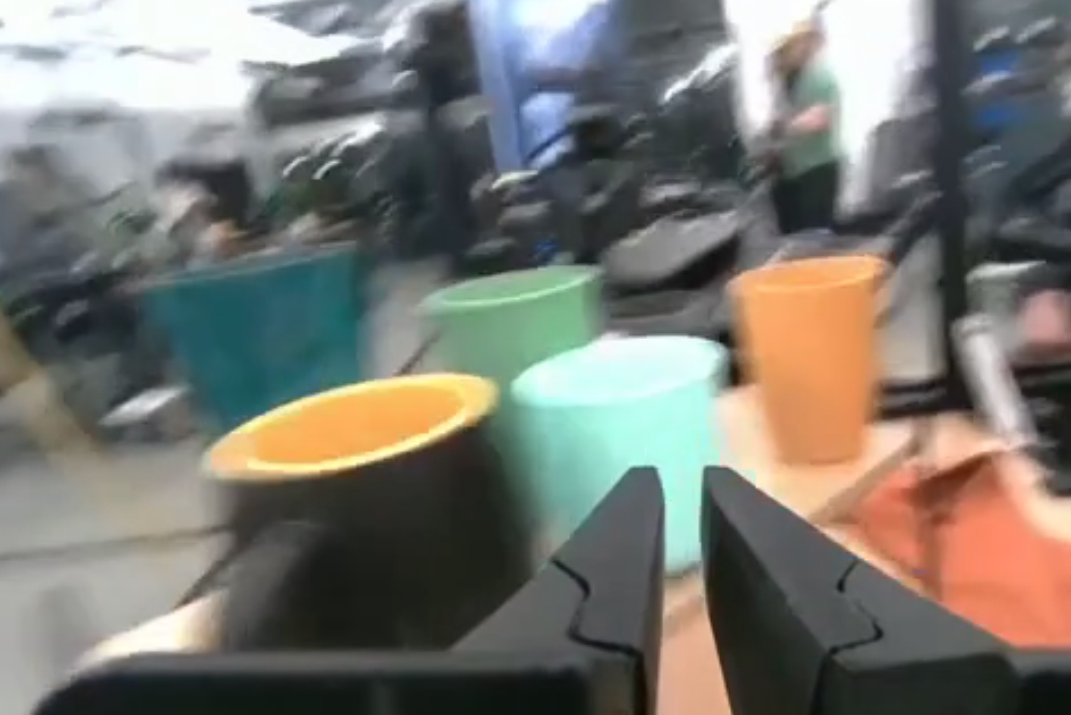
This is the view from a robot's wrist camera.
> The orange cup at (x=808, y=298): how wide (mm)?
70 millimeters
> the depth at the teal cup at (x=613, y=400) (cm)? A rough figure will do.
29 centimeters
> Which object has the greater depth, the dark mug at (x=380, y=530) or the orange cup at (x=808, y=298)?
The orange cup
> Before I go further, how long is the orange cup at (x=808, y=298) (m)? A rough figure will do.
0.12 meters
